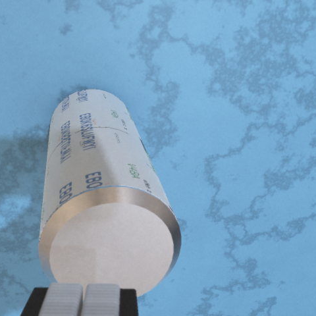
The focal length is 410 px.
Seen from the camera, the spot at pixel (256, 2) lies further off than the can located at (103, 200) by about 11.7 cm.
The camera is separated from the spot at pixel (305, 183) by 31.9 cm.
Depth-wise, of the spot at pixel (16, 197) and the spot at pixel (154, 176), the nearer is the spot at pixel (154, 176).
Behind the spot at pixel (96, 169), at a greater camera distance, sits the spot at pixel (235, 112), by 13.1 cm.
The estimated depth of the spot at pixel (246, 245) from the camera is 33.4 cm.
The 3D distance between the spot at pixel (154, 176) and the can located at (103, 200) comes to 3.5 cm.
